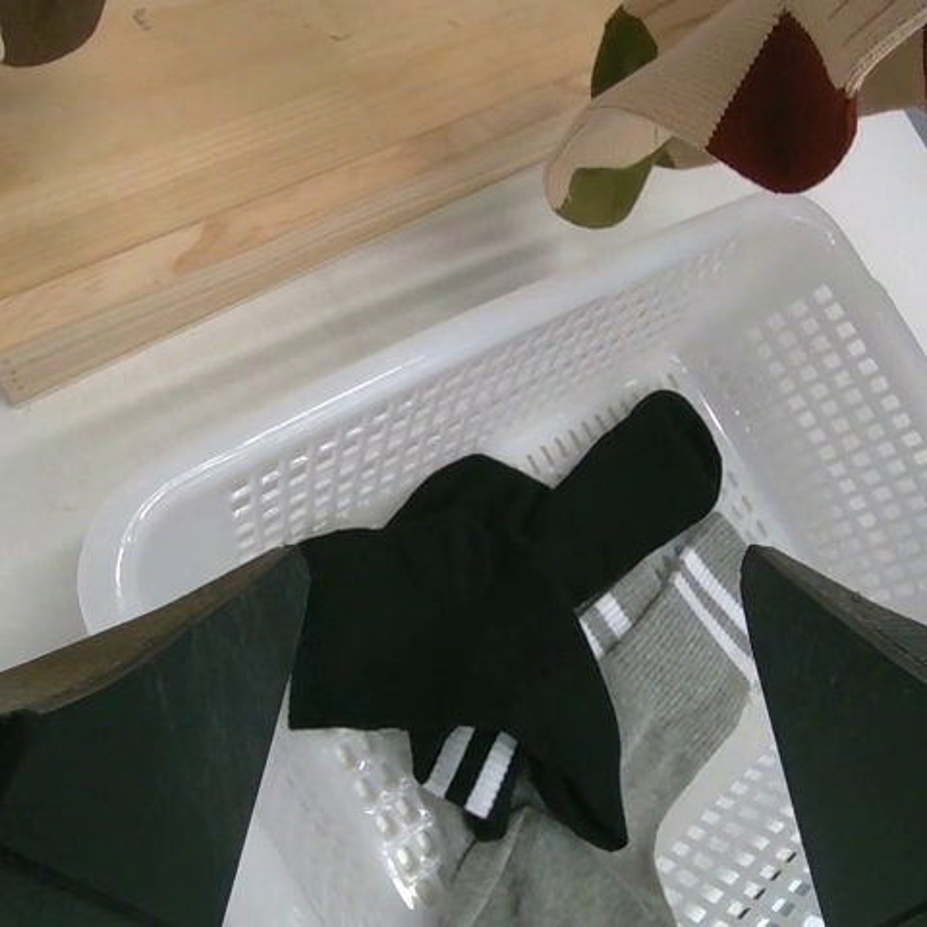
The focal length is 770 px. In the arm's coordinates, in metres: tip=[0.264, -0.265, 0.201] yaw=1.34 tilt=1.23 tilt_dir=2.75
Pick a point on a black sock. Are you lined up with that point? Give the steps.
Black sock: pixel (499, 588)
Going straight down, the gripper lands at: (330, 650)
Error right in the picture ≈ 0.068 m
Error up in the picture ≈ 0.028 m
Picture right, in the arm's axes = (cos(yaw), sin(yaw)) = (cos(1.34), sin(1.34)) = (0.229, 0.973)
Picture up, in the arm's axes = (-sin(yaw), cos(yaw)) = (-0.973, 0.229)
Move = error right × picture right + error up × picture up = 0.068 × (0.229, 0.973) + 0.028 × (-0.973, 0.229) = (-0.012, 0.073) m
Goal = tip + move = (0.264, -0.265) + (-0.012, 0.073) = (0.252, -0.192) m
Distance to move = √((-0.012)² + 0.073²) = 0.074 m
Lined up (within 0.02 m)? 0.074 ≥ 0.02, so no
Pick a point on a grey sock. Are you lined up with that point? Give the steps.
Grey sock: pixel (682, 703)
Going straight down, the gripper lands at: (330, 650)
Error right in the picture ≈ 0.166 m
Error up in the picture ≈ -0.017 m
Picture right, in the arm's axes = (cos(yaw), sin(yaw)) = (cos(1.34), sin(1.34)) = (0.229, 0.973)
Picture up, in the arm's axes = (-sin(yaw), cos(yaw)) = (-0.973, 0.229)
Move = error right × picture right + error up × picture up = 0.166 × (0.229, 0.973) + (-0.017) × (-0.973, 0.229) = (0.055, 0.158) m
Goal = tip + move = (0.264, -0.265) + (0.055, 0.158) = (0.319, -0.107) m
Distance to move = √(0.055² + 0.158²) = 0.167 m
Lined up (within 0.02 m)? 0.167 ≥ 0.02, so no
